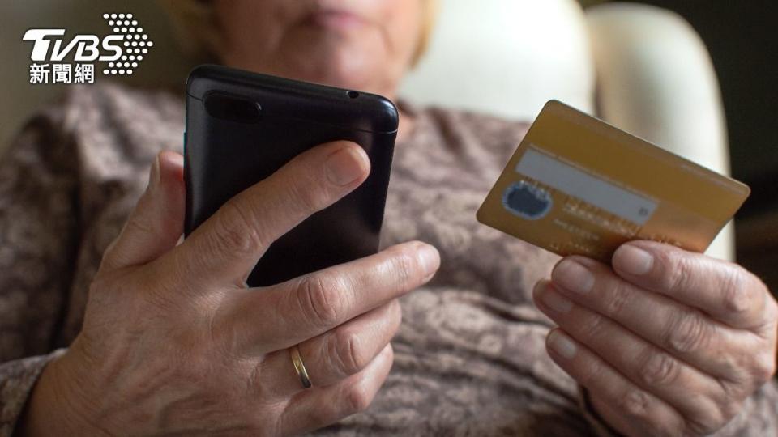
For this image, determine the depth of the white stripe on card seen at (585,187). (in m)
0.337
Guess how far the gold credit card seen at (605,190) is from the lens. (in m)
0.337
The point at (523,168) is how far from the camera? (in m)
0.337
I need the depth offset of the point at (165,137) relative to the point at (711,209), please. (in m)
0.150
How far off is the point at (523,168) from the point at (668,268)? (in m)
0.067
